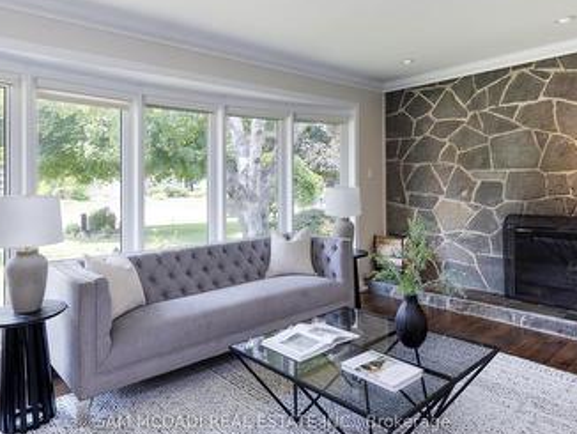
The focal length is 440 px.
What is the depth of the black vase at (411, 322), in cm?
245.3
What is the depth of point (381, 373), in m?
2.117
